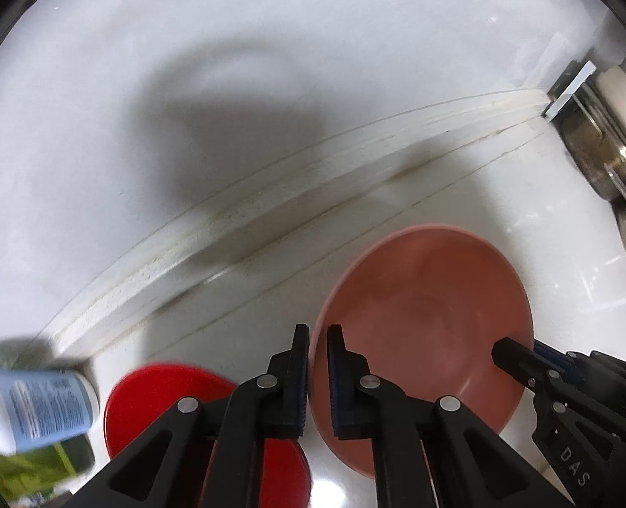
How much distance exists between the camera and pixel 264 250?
0.171m

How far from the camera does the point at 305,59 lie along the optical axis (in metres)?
0.091

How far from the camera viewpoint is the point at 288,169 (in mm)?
147

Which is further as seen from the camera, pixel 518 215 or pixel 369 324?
pixel 518 215

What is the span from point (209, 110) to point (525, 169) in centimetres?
30.9

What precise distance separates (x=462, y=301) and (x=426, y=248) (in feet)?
0.133

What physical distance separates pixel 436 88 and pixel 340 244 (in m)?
0.139

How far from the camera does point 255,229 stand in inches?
6.44

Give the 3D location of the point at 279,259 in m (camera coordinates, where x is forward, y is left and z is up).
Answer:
(0.170, 0.022, -0.004)

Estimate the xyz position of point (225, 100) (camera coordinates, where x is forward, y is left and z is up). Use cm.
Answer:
(9.1, 3.7, 6.6)

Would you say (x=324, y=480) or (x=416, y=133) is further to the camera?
(x=416, y=133)

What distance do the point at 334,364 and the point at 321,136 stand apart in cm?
12.3

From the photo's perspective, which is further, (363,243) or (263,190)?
(363,243)

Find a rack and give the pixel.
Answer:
(607, 141)

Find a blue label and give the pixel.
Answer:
(39, 405)

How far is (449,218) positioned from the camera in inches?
7.17

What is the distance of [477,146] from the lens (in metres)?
0.209

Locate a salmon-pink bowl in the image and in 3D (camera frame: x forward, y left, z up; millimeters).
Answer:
(426,317), at (135, -65, -36)

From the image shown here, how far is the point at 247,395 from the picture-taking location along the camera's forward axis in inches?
2.66

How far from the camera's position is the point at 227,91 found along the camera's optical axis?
0.088 m

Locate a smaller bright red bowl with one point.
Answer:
[153,401]
